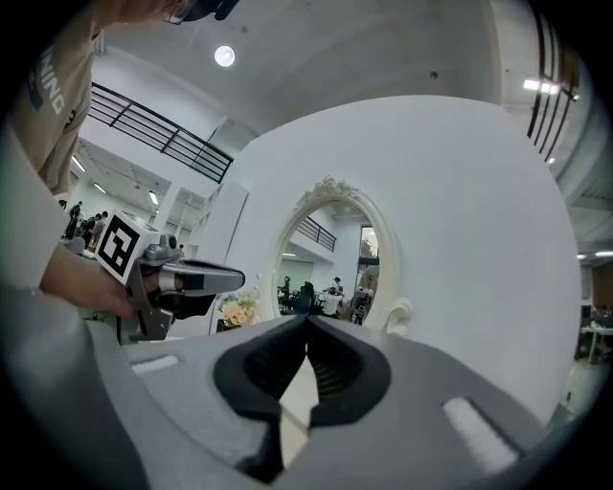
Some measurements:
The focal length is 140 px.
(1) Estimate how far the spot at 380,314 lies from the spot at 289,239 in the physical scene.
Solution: 49.9 cm
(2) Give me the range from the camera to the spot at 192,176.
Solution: 264.2 cm
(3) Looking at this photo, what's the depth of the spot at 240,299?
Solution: 65.3 cm
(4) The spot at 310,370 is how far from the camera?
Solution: 38.3 cm
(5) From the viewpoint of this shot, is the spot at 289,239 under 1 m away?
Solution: yes
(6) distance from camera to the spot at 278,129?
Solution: 160.3 cm
